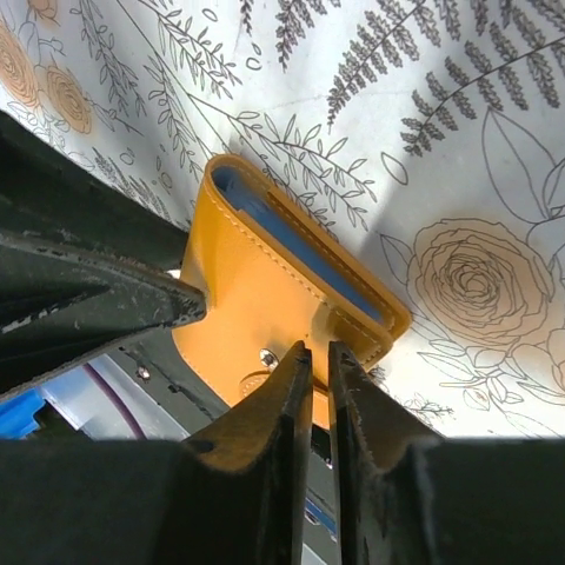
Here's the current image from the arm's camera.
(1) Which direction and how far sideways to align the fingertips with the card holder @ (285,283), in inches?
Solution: left by 0.4
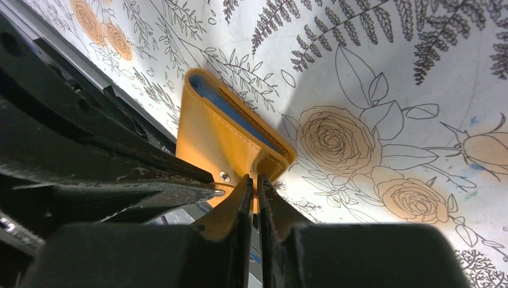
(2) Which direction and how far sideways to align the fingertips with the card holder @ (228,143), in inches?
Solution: left by 0.6
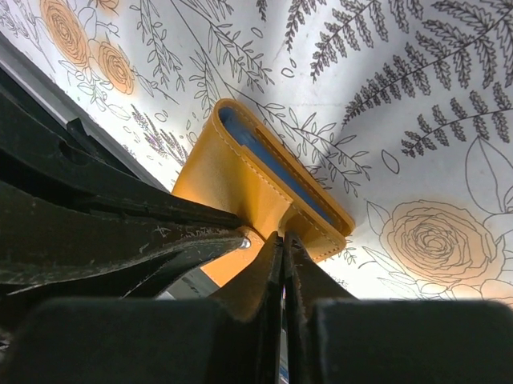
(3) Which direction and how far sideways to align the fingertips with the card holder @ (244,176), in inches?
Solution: left by 0.7
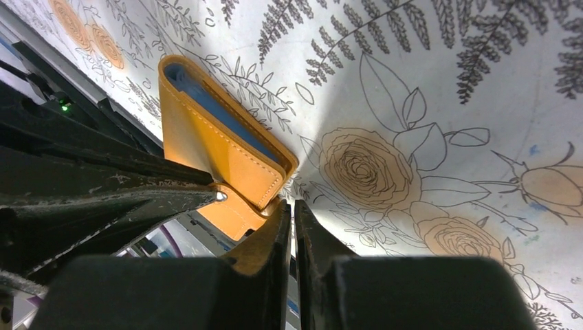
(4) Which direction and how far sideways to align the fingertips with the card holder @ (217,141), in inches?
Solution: left by 1.3
